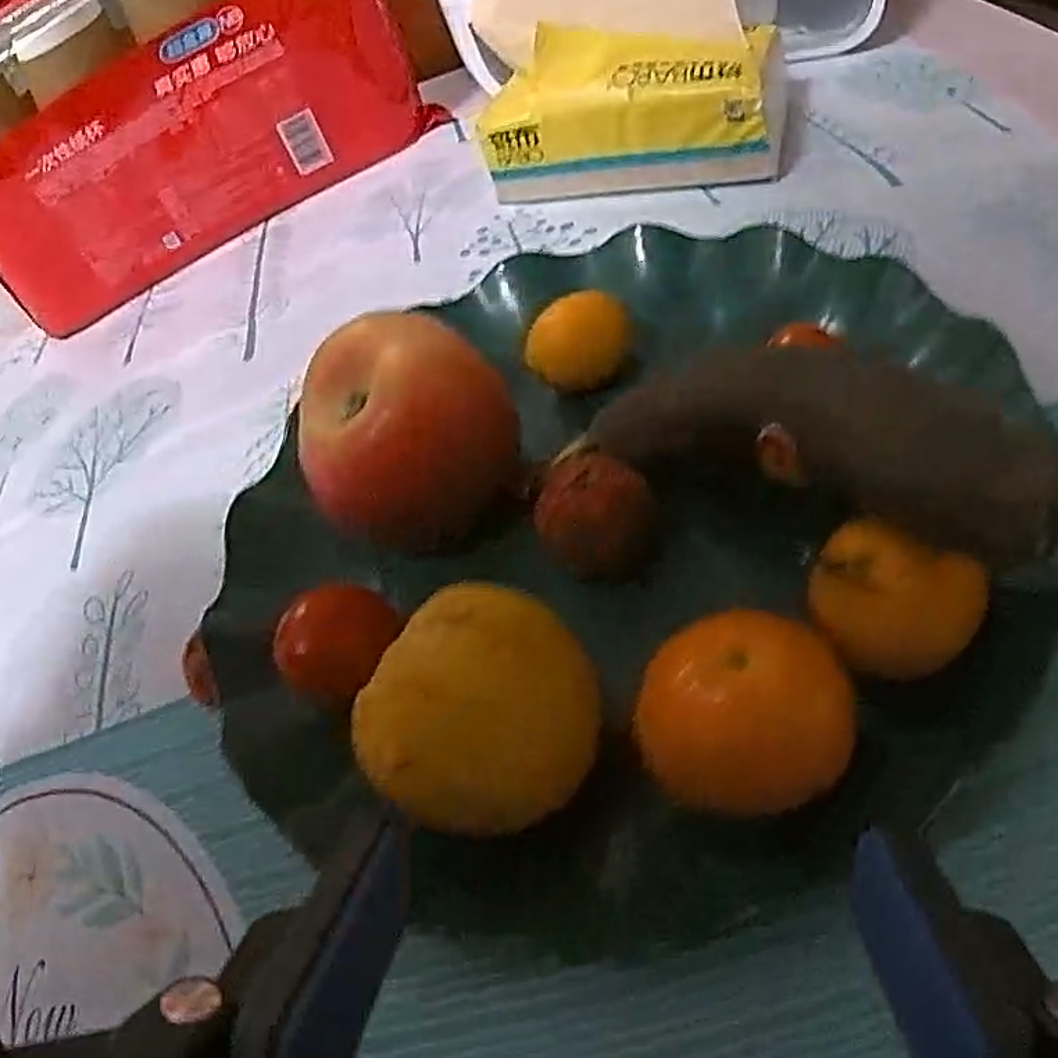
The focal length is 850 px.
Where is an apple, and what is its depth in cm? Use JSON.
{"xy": [406, 440], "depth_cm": 21.0}
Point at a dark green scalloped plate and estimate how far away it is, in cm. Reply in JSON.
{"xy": [629, 872], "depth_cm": 17.1}
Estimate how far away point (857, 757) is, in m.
0.174
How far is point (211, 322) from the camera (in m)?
0.384
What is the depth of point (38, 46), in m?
0.293
